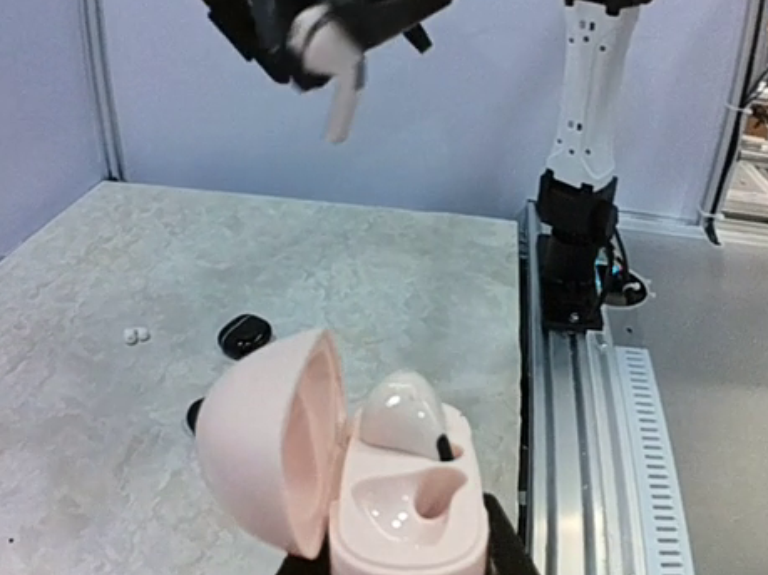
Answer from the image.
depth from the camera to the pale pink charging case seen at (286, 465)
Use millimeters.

I'd estimate 66 millimeters.

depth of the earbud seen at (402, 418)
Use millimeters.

I'd estimate 83 millimeters.

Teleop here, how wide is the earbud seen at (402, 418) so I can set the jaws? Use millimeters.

I'd say 12 millimeters.

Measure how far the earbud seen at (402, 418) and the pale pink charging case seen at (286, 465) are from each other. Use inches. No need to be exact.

I get 1 inch.

